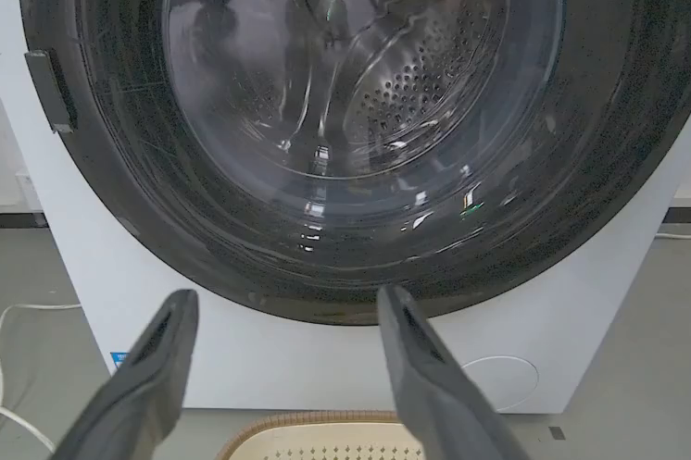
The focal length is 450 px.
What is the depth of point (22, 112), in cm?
38.6
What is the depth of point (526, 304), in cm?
48.6
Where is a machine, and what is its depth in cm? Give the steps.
Position in the image: (285, 297)
Edge pixels: (34, 182), (678, 182)
Apparent size = 678 - 34 = 644 px
Physical size ≈ 59.1 cm
Depth = focal length × physical size / apparent size = 450 × 59.1 / 644 = 41.3 cm
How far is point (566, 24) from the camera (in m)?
0.332
